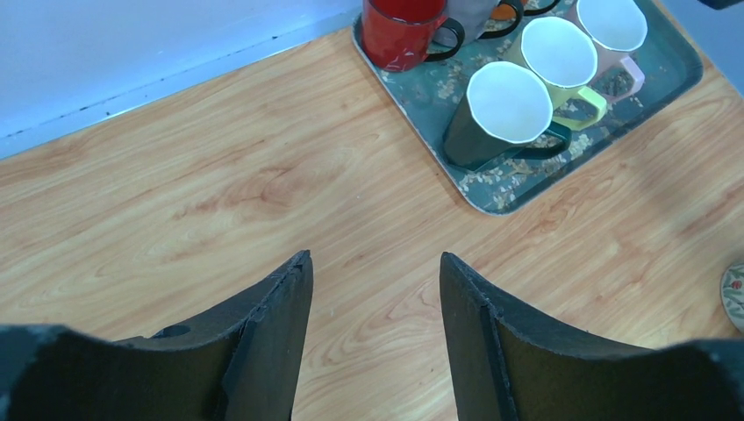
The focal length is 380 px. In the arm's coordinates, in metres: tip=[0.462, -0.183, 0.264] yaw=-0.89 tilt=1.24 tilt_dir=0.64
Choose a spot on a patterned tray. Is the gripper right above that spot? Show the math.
Patterned tray: at (425, 89)
Where the gripper would land: (342, 312)
Error right in the picture: about 0.089 m
Error up in the picture: about 0.267 m
Picture right, in the arm's axes = (cos(yaw), sin(yaw)) = (cos(-0.89), sin(-0.89)) = (0.629, -0.777)
Picture up, in the arm's axes = (-sin(yaw), cos(yaw)) = (0.777, 0.629)
Move = error right * picture right + error up * picture up = 0.089 * (0.629, -0.777) + 0.267 * (0.777, 0.629) = (0.263, 0.099) m
Target = tip + move = (0.462, -0.183) + (0.263, 0.099) = (0.725, -0.084) m
Length of the move = sqrt(0.263^2 + 0.099^2) = 0.281 m
Lined up (within 0.02 m)? 0.281 >= 0.02, so no
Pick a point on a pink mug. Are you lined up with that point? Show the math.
Pink mug: at (611, 19)
Where the gripper would land: (342, 312)
Error right in the picture: about 0.258 m
Error up in the picture: about 0.290 m
Picture right, in the arm's axes = (cos(yaw), sin(yaw)) = (cos(-0.89), sin(-0.89)) = (0.629, -0.777)
Picture up, in the arm's axes = (-sin(yaw), cos(yaw)) = (0.777, 0.629)
Move = error right * picture right + error up * picture up = 0.258 * (0.629, -0.777) + 0.290 * (0.777, 0.629) = (0.388, -0.018) m
Target = tip + move = (0.462, -0.183) + (0.388, -0.018) = (0.850, -0.201) m
Length of the move = sqrt(0.388^2 + (-0.018)^2) = 0.388 m
Lined up (within 0.02 m)? 0.388 >= 0.02, so no
